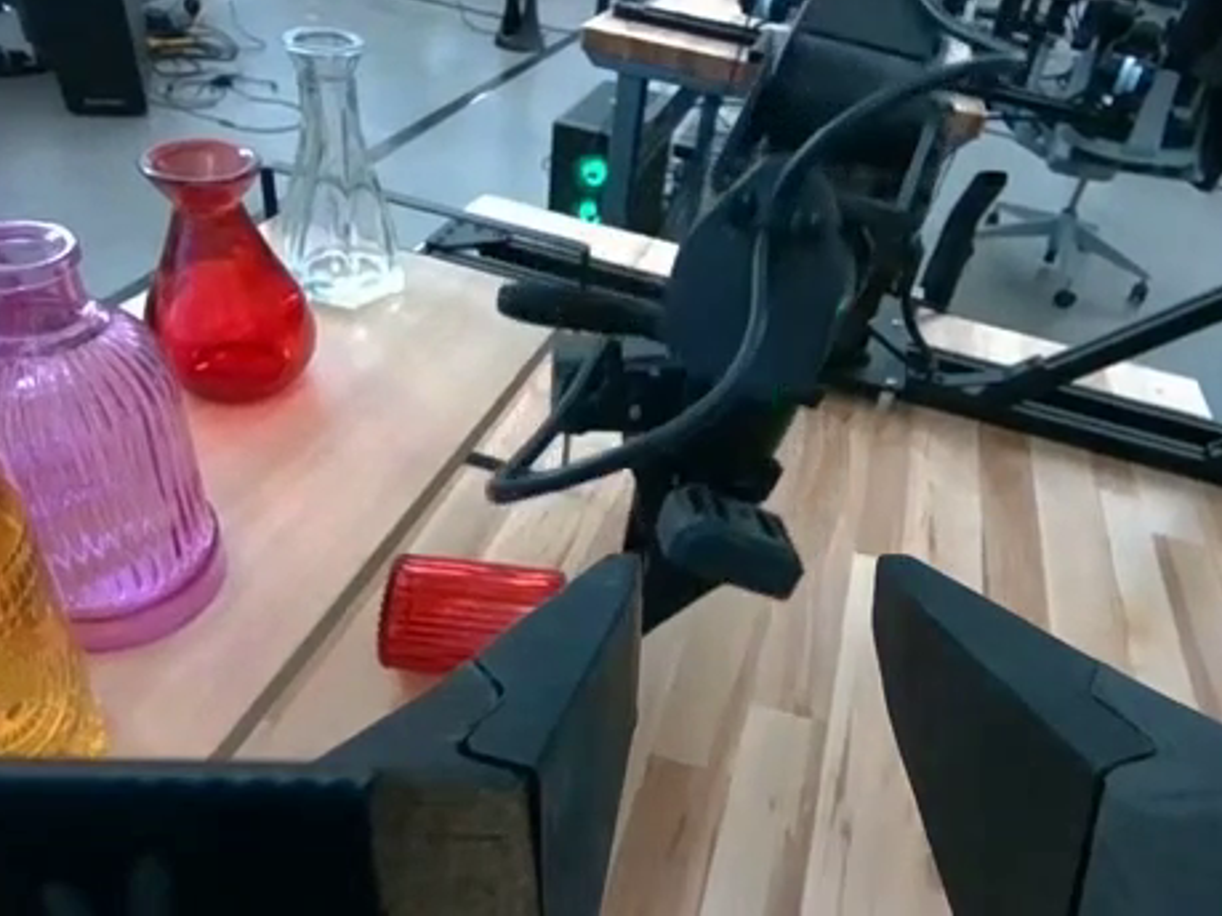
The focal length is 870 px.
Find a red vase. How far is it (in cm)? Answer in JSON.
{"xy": [227, 315], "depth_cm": 36.6}
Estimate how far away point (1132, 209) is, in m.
3.76
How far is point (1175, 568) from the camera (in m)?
0.63
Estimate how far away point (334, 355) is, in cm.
42.2
